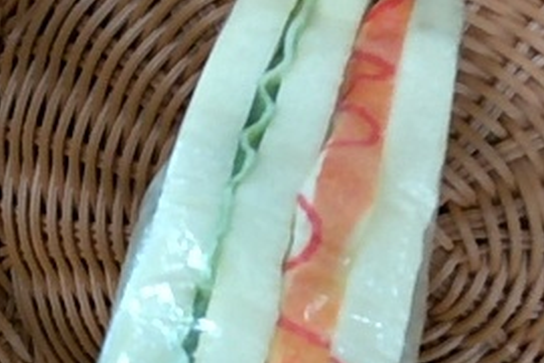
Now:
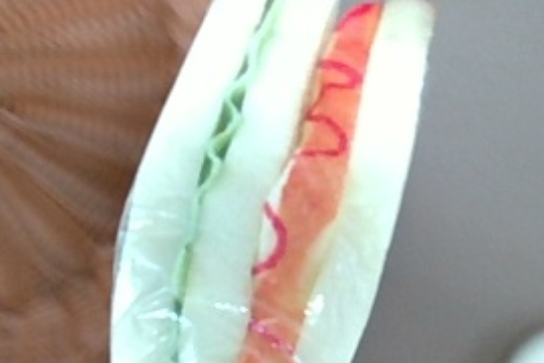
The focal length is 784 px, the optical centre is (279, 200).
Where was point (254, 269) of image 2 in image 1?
moved
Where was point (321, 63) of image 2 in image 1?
moved
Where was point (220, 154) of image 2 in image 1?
moved
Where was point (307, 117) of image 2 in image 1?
moved
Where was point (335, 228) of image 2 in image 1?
moved
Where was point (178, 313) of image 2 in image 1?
moved
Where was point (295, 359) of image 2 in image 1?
moved
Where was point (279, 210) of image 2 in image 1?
moved
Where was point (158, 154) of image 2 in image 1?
moved
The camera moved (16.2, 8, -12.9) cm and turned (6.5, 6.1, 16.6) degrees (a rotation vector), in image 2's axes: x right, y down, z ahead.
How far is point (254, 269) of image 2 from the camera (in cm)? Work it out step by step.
Same point in image 1: it moved, so can't triangulate
Estimated depth ≈ 13.2 cm
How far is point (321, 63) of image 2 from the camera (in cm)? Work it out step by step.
Same point in image 1: it moved, so can't triangulate
Estimated depth ≈ 15.0 cm
